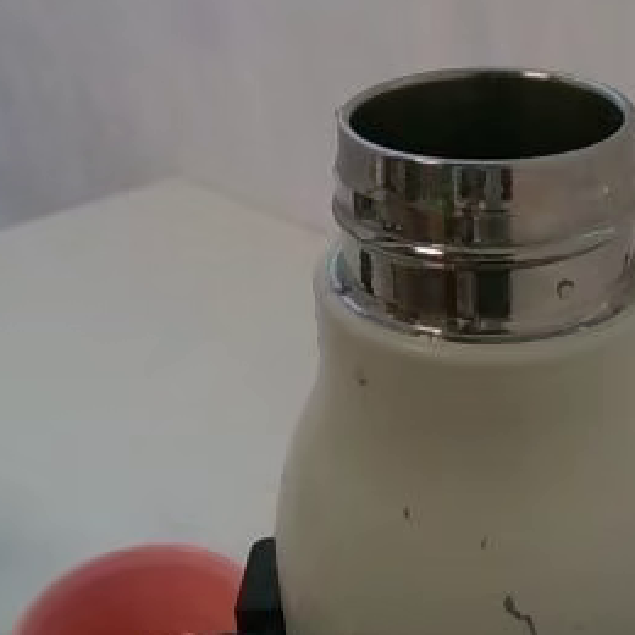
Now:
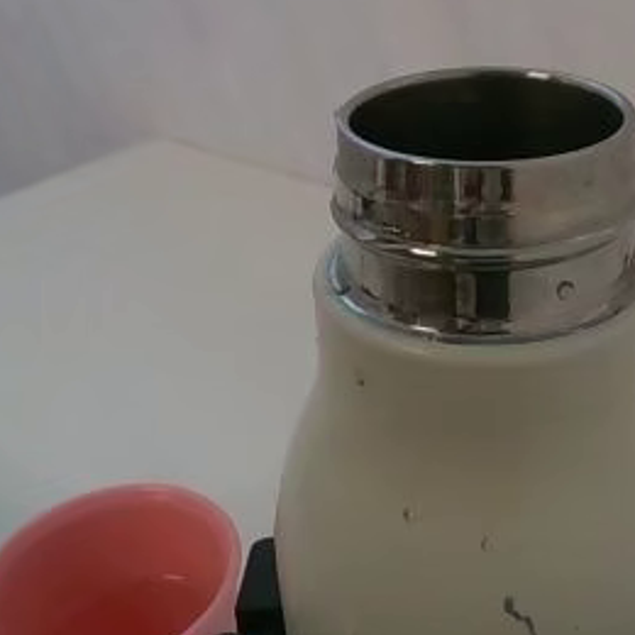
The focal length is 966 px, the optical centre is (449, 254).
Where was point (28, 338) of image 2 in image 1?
[45, 370]
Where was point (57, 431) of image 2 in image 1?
[71, 468]
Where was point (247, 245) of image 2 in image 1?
[262, 296]
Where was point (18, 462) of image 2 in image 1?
[31, 497]
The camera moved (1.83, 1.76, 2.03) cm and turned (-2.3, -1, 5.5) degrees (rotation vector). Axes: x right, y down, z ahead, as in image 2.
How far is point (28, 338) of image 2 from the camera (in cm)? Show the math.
Same point in image 1: (45, 370)
Lens distortion: small
Corrected for the turn = (45, 370) rotated by (2.3, 1, -5.5) degrees = (77, 367)
Shift in x = 77 − 28 = 49 px
Pixels from centre = 77 − 449 = -372 px
Depth = (focal length × move right − pixels from centre × move ahead) / shift = (966 × 1.83 − (-372) × 2.03) / 49 = (1767.78 − (-755.16)) / 49 = 2522.94 / 49 = 51.5 cm
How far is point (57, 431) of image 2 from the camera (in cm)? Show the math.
Same point in image 1: (71, 468)
Lens distortion: small
Corrected for the turn = (71, 468) rotated by (2.3, 1, -5.5) degrees = (113, 460)
Shift in x = 113 − 57 = 56 px
Pixels from centre = 113 − 449 = -336 px
Depth = (focal length × move right − pixels from centre × move ahead) / shift = (966 × 1.83 − (-336) × 2.03) / 56 = (1767.78 − (-682.08)) / 56 = 2449.86 / 56 = 43.7 cm
